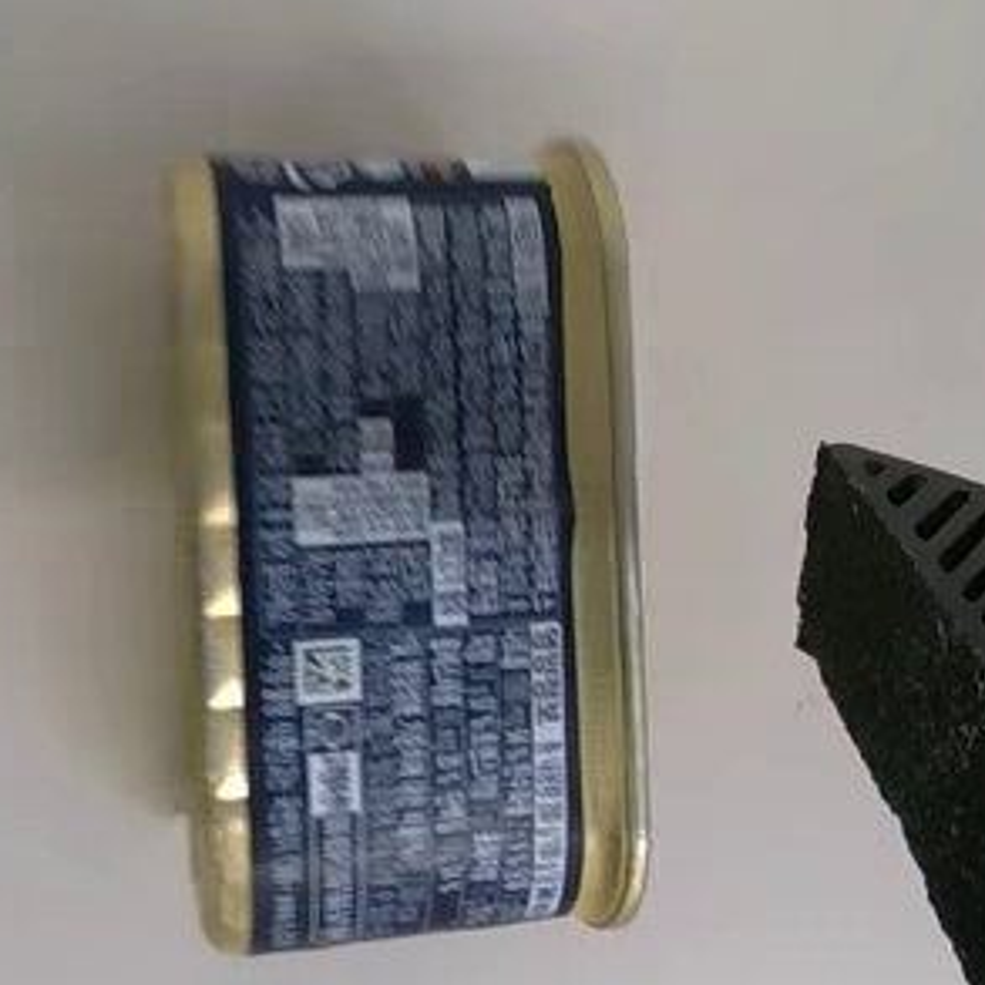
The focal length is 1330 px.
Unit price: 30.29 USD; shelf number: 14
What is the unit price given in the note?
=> 30.29 USD
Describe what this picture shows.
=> A gold-coloured can with a dark blue label covered in blurry pale print lies on its side on a plain pale surface, with a black, rough-textured gripper finger at the right edge.
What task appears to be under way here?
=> Probably picking up a can
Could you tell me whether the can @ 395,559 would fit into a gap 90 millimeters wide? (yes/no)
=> yes
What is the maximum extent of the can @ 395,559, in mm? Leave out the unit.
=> 84
